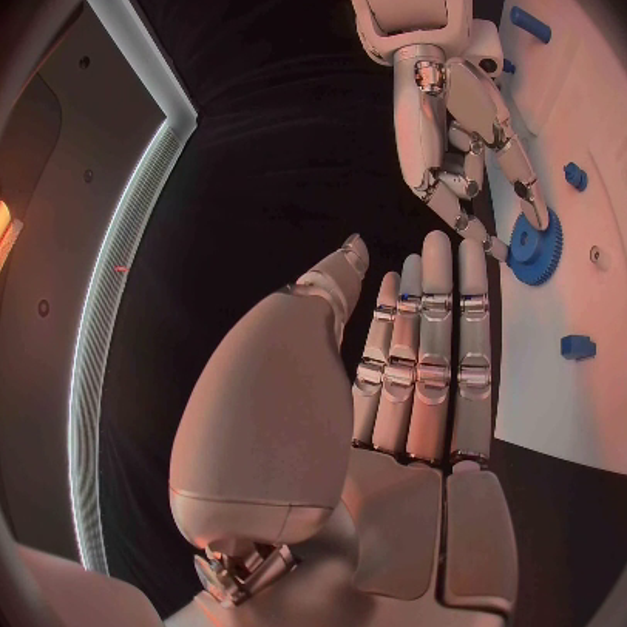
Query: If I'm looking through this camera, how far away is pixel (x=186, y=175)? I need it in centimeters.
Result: 110.3 cm
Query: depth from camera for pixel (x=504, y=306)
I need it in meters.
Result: 0.191 m
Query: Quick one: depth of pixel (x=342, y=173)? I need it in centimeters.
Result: 79.6 cm
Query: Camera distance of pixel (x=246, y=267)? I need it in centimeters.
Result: 82.1 cm
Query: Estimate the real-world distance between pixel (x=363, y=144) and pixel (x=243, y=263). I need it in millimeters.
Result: 655 mm
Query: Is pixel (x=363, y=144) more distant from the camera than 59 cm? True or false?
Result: true
